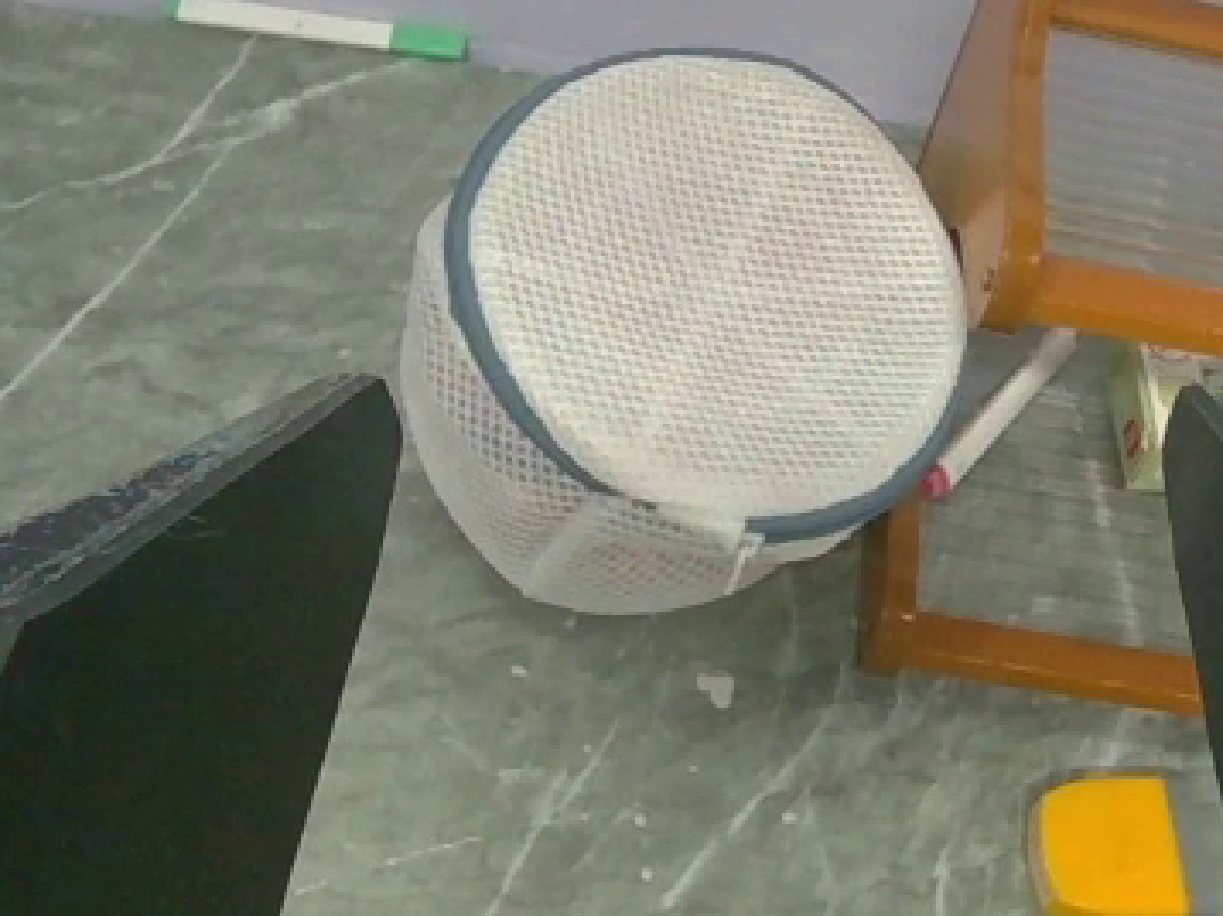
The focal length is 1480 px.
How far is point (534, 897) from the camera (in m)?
0.425
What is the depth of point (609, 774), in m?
0.452
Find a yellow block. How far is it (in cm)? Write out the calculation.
Position in the image: (1108, 845)
Edge pixels: (1033, 852), (1180, 852)
Size in pixels = 1180 - 1033 = 147 px
True size ≈ 4.5 cm
Depth = focal length * true size / size in pixels = 1480 * 4.5 / 147 = 45.3 cm
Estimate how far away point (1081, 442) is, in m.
0.566
